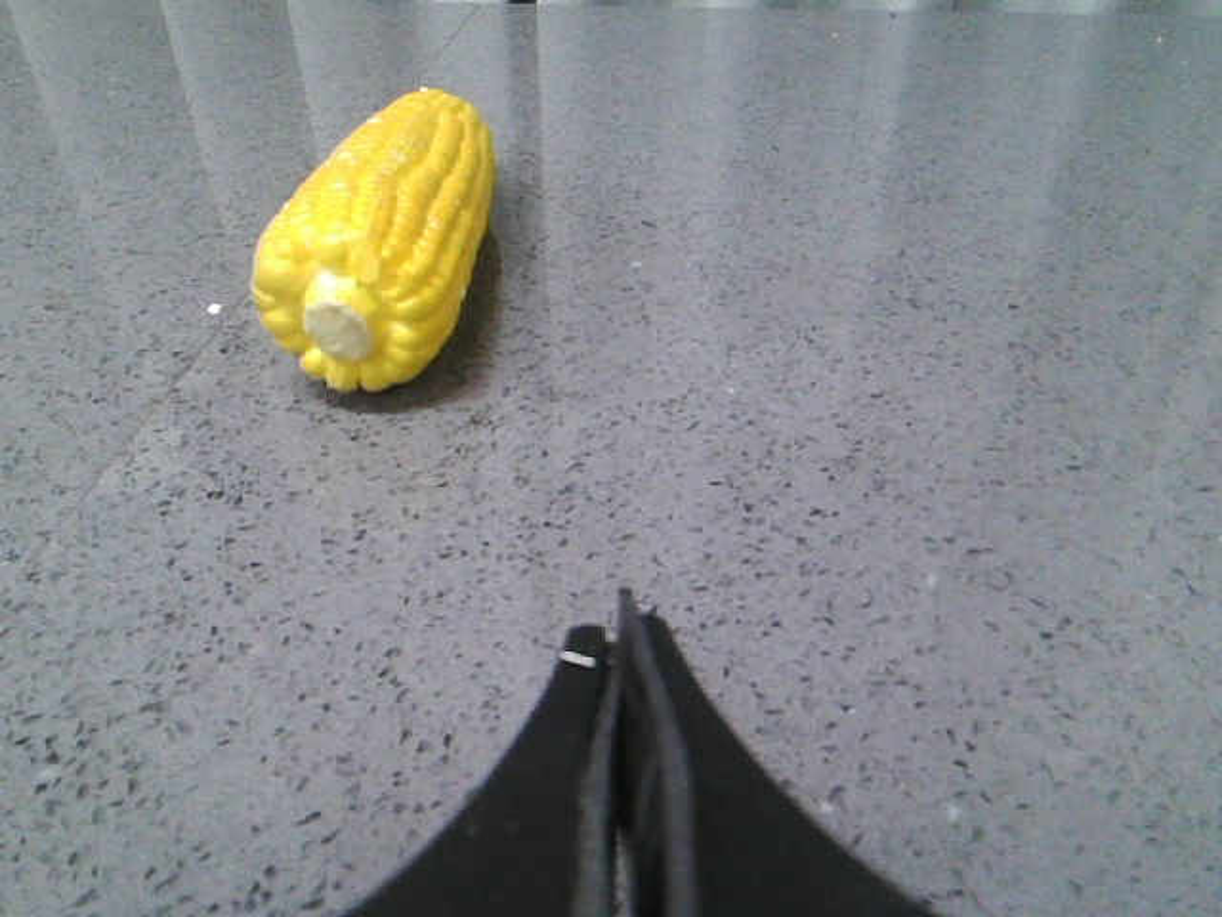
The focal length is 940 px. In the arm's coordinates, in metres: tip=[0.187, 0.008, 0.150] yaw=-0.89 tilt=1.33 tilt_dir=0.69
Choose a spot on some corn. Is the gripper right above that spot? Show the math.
Corn: at (384, 237)
Going straight down, the gripper lands at: (638, 891)
Offset right in the image ≈ -0.056 m
Offset up in the image ≈ 0.134 m
Image right, in the arm's axes = (cos(yaw), sin(yaw)) = (cos(-0.89), sin(-0.89)) = (0.629, -0.777)
Image up, in the arm's axes = (-sin(yaw), cos(yaw)) = (0.777, 0.629)
Move = offset right × image right + offset up × image up = -0.056 × (0.629, -0.777) + 0.134 × (0.777, 0.629) = (0.069, 0.128) m
Target = tip + move = (0.187, 0.008) + (0.069, 0.128) = (0.256, 0.136) m
Length of the move = √(0.069² + 0.128²) = 0.145 m
Lined up (within 0.02 m)? 0.145 ≥ 0.02, so no
